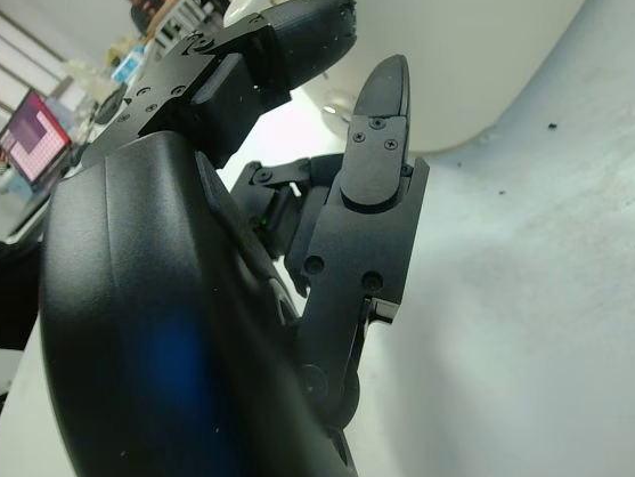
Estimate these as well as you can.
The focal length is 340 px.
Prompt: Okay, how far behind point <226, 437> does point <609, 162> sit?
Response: around 9.2 centimeters

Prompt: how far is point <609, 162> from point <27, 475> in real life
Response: around 48.2 centimeters

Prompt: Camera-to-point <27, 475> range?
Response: around 30.1 centimeters

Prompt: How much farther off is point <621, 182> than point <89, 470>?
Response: around 8.7 centimeters

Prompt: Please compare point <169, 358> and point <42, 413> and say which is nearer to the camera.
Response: point <169, 358>

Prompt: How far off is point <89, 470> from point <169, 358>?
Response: around 1.5 centimeters

